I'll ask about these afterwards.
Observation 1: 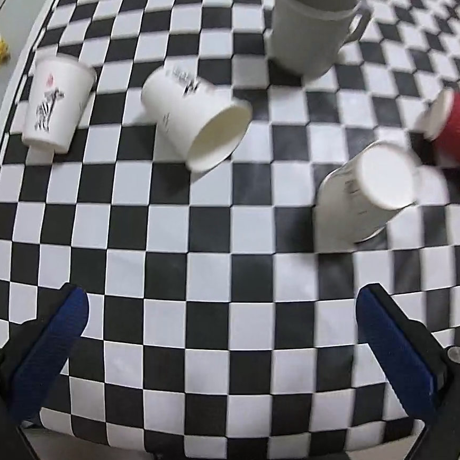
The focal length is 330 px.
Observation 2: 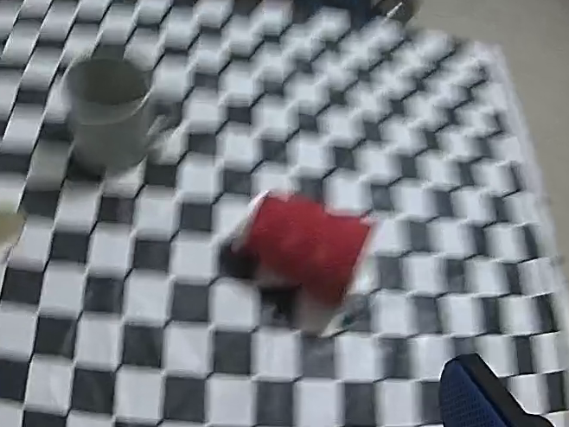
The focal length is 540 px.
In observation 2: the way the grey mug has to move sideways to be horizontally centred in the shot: right.
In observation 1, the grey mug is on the right.
